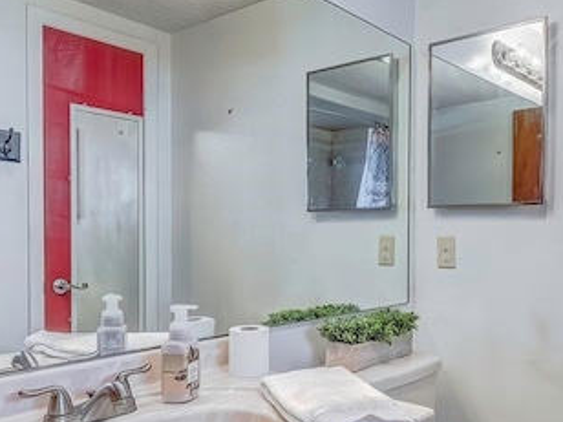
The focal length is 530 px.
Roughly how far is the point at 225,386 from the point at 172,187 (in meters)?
0.45

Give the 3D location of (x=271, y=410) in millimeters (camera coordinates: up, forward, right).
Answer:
(-366, 962, -14)

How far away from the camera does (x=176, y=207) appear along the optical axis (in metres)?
1.25

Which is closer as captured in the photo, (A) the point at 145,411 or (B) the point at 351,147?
(A) the point at 145,411

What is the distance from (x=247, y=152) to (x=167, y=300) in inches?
16.7

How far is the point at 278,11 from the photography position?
1480 mm

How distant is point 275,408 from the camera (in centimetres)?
96

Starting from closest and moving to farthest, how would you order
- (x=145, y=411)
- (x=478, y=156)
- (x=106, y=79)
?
1. (x=145, y=411)
2. (x=106, y=79)
3. (x=478, y=156)

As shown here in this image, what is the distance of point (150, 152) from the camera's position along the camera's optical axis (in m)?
1.22

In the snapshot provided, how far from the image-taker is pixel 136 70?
1.22 metres

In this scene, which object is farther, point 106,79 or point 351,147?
point 351,147

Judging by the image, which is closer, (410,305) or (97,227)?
(97,227)

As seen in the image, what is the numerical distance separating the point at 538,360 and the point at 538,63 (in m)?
0.87

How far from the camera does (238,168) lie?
54.2 inches

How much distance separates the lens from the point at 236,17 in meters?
1.39

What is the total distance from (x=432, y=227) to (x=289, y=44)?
0.72 metres

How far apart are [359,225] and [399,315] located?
32 cm

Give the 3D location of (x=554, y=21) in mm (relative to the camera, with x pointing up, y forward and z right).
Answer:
(547, 1444, 786)

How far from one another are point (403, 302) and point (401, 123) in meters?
0.61

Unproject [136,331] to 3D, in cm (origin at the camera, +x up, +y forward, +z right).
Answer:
(-26, 116, -29)

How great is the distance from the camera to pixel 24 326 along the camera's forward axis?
104 centimetres

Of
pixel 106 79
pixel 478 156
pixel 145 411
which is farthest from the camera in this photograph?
pixel 478 156

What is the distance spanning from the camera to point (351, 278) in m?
1.66
